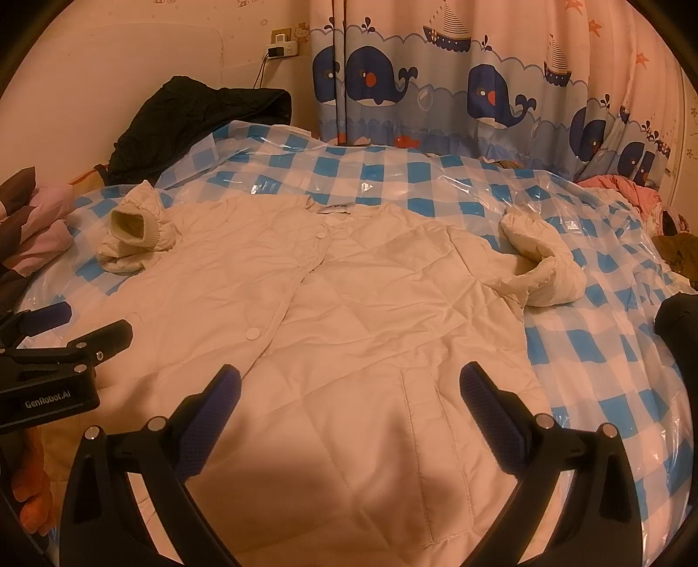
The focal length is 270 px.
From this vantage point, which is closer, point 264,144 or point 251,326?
point 251,326

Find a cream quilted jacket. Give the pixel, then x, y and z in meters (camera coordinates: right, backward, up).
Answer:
(349, 305), at (-0.003, -0.236, -0.011)

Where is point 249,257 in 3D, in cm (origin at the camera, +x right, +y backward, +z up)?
(-11.2, -28.0, 4.0)

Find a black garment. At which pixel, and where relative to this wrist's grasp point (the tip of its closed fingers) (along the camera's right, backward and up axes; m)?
(196, 118), offset (-0.420, -0.397, 0.508)

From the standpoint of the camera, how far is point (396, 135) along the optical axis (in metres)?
0.79

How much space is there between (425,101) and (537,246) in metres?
0.67

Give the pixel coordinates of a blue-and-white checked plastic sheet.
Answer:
[589,349]

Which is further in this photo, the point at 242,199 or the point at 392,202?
the point at 392,202

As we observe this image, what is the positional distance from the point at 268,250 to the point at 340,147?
48.2 cm

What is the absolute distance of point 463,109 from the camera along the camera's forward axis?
0.66 m

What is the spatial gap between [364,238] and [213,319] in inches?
8.20

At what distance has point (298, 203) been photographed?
1.405 feet

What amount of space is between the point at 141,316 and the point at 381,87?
89.9 cm

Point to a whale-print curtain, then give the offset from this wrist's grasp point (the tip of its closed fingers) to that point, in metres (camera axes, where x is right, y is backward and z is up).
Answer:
[480,87], offset (0.395, -0.458, 0.674)

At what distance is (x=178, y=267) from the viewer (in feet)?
0.86

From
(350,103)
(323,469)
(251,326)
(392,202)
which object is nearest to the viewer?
(323,469)

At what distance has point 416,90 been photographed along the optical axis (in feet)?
2.18

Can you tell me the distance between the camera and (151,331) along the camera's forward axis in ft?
0.61

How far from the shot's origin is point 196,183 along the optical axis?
0.48 meters

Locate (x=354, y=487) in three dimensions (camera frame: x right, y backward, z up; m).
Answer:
(0.001, -0.137, -0.120)

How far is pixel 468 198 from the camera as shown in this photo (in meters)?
0.49
